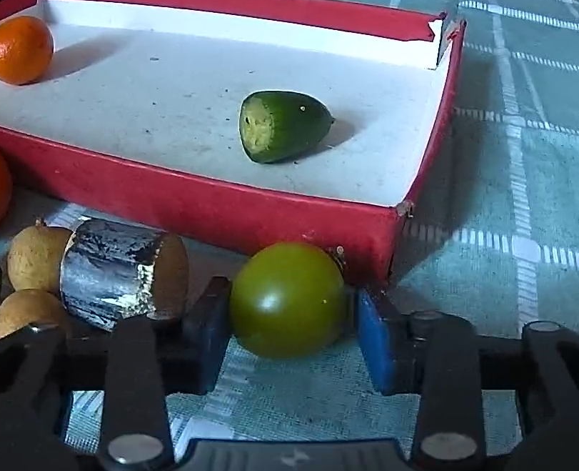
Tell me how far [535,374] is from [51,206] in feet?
0.632

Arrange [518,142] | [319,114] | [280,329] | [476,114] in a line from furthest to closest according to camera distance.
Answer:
1. [476,114]
2. [518,142]
3. [319,114]
4. [280,329]

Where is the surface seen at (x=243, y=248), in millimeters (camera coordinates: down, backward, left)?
(5, -188, 16)

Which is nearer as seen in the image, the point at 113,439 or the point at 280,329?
the point at 113,439

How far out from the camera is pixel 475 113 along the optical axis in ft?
0.898

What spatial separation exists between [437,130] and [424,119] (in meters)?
0.067

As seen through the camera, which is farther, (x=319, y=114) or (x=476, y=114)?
(x=476, y=114)

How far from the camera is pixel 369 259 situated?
172 millimetres

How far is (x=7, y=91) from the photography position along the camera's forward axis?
0.924 ft

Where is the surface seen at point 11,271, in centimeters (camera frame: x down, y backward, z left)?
(1.4, -15.8, 9.0)

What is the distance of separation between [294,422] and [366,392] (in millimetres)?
23

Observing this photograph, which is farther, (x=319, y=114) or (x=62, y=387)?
(x=319, y=114)

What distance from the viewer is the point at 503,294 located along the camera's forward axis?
179mm

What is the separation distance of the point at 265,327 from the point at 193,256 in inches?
2.80

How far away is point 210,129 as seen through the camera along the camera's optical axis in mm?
255

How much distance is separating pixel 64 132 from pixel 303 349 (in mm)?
184

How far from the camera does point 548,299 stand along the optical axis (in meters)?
0.177

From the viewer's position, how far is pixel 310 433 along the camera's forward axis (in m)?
0.141

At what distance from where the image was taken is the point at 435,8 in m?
0.408

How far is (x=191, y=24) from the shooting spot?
0.336 m

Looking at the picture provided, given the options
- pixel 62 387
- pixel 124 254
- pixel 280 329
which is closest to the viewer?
pixel 62 387

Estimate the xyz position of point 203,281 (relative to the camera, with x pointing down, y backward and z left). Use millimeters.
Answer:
(16, -181, 29)

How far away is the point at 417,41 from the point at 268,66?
92 millimetres
